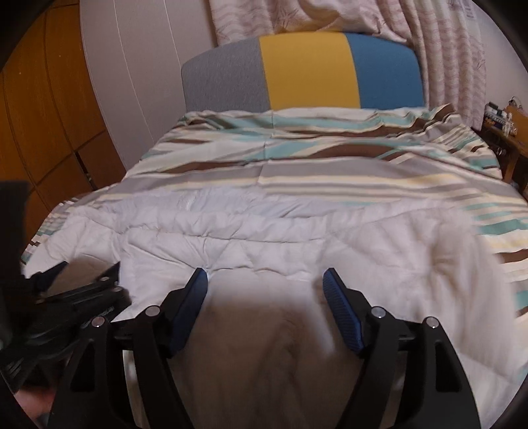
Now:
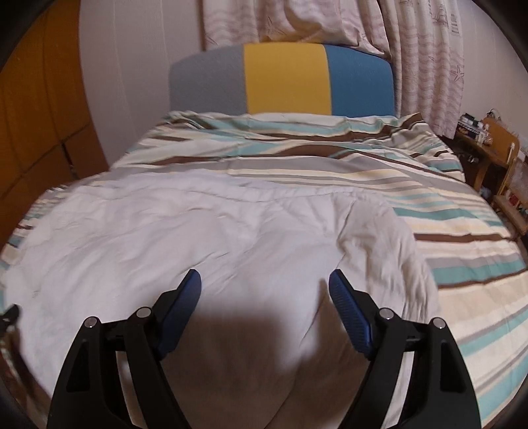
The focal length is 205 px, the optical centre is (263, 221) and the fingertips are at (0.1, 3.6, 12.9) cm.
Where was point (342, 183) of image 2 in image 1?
[399, 194]
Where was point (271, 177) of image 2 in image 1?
[313, 187]
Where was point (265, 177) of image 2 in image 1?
[305, 187]
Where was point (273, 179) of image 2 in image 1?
[317, 190]
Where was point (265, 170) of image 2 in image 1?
[304, 177]
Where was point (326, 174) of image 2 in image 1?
[378, 181]
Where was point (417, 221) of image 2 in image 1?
[486, 239]
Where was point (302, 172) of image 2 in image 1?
[349, 178]
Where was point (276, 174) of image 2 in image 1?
[319, 183]
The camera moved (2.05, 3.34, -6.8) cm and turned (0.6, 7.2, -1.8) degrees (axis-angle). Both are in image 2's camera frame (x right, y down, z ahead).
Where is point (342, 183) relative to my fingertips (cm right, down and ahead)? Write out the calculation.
Same point in image 1: (399, 194)
Lens distortion: too large to triangulate
Depth: about 32.2 cm
Right of the camera: about 13.4 cm
Down from the camera: about -6.4 cm
Offset = (right, down, depth) - fingertips = (13.4, -6.4, 32.2) - (0.1, 3.6, 12.9) = (13.3, -10.0, 19.3) cm
Between the fingers? no
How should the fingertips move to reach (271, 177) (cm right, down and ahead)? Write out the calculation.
Same point in image 1: (313, 187)
Lens distortion: too large to triangulate
Depth: about 34.5 cm
Right of the camera: about 1.4 cm
Down from the camera: about -7.7 cm
Offset = (right, down, depth) - fingertips = (1.4, -7.7, 34.5) - (0.1, 3.6, 12.9) = (1.3, -11.3, 21.6) cm
Between the fingers? no
